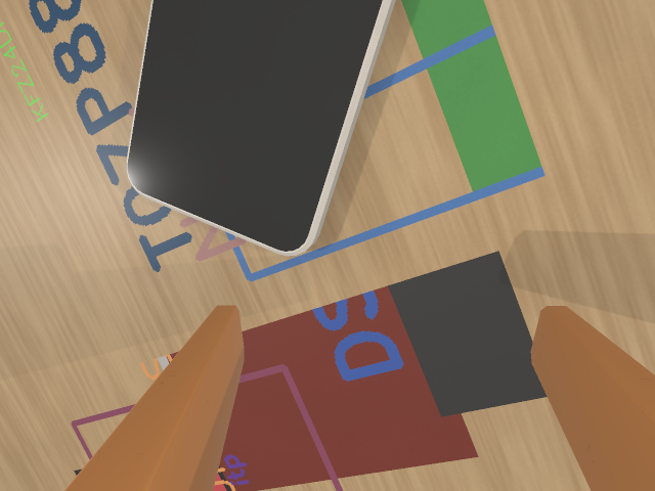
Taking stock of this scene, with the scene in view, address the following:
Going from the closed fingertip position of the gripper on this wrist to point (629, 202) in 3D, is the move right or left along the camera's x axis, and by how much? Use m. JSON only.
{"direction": "right", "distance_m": 0.069}

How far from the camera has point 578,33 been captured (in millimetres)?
114

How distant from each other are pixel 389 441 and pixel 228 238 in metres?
0.09

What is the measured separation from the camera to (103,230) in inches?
6.85

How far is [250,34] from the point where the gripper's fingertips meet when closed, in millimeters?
95

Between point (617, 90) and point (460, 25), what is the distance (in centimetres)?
4.5

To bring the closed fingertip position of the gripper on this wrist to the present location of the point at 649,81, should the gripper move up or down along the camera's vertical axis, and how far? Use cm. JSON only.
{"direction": "up", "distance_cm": 6.1}

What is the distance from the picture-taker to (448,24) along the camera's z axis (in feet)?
0.40

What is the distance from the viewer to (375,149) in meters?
0.14

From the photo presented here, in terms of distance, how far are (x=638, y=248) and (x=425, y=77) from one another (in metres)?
0.08

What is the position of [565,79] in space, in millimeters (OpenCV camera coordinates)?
(64, -44, 117)

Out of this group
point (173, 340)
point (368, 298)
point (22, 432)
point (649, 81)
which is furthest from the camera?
point (22, 432)

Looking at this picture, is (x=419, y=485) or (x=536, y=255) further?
(x=419, y=485)

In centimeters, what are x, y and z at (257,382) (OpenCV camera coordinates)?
(-2.7, 5.3, 17.1)

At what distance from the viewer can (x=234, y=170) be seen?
14.2cm

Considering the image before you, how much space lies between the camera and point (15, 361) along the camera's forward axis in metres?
0.21

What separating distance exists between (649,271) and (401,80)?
0.09 metres

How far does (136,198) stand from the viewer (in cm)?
16.6

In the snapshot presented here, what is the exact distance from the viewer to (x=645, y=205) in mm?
119

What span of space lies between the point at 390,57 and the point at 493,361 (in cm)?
10.0

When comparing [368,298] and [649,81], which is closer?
[649,81]

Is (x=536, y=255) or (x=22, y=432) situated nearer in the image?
(x=536, y=255)

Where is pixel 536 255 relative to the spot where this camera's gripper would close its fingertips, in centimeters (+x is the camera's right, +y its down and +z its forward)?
(4.9, -1.6, 3.2)

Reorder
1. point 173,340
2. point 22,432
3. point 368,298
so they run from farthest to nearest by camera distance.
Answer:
point 22,432 > point 173,340 > point 368,298

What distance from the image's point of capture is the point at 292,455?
0.17 metres

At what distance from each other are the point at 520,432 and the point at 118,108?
7.04 inches

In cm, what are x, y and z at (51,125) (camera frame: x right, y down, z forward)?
(-10.6, -4.6, 16.9)
